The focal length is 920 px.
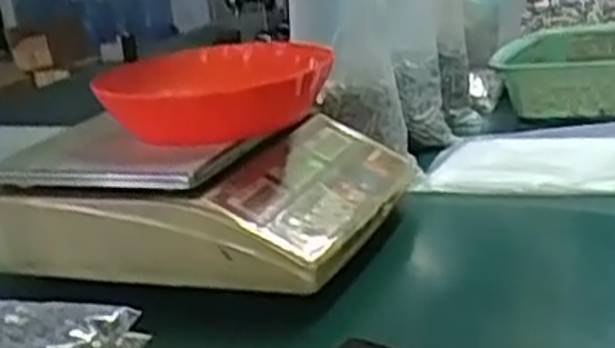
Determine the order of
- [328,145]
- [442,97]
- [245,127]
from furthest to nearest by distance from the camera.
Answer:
[442,97] > [328,145] > [245,127]

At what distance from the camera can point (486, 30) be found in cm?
119.6

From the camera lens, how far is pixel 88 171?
28.12 inches

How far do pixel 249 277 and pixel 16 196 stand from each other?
209 millimetres

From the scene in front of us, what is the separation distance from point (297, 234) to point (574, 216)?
0.272 meters

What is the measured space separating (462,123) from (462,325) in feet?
1.656

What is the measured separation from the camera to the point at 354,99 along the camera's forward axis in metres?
0.926

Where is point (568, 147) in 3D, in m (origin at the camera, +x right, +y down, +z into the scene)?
(0.269, -0.028, 0.949)

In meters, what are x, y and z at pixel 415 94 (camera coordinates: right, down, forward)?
(0.122, -0.089, 1.036)

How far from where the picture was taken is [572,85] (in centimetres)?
105.8

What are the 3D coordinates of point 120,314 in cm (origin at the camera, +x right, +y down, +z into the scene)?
(-10.2, 7.7, 50.4)

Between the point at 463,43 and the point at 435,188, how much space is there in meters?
0.302

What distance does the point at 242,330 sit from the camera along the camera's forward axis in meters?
0.725

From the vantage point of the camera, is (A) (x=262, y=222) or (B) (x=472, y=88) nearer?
(A) (x=262, y=222)

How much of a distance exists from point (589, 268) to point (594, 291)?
0.037 metres

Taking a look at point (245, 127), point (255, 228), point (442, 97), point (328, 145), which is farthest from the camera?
point (442, 97)

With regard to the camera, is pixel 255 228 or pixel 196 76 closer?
pixel 255 228

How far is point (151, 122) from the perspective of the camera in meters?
0.775

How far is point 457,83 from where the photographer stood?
112.9 centimetres

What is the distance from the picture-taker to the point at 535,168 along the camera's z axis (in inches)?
35.66

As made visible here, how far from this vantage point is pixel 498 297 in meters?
0.690

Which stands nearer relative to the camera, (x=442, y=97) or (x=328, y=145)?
(x=328, y=145)

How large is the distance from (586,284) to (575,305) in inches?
1.14
